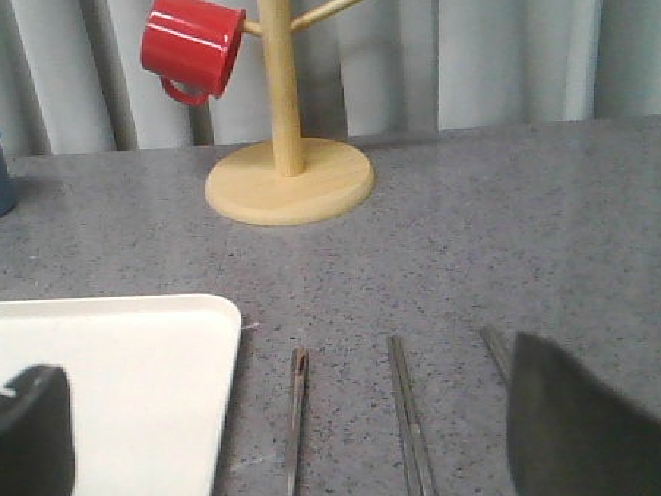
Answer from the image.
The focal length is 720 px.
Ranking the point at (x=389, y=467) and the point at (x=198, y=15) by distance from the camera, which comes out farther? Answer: the point at (x=198, y=15)
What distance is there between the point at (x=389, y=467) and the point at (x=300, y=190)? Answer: about 279 millimetres
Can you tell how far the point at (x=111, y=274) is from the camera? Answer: about 526 millimetres
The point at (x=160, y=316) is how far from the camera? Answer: about 473 millimetres
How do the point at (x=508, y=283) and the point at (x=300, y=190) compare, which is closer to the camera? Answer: the point at (x=508, y=283)
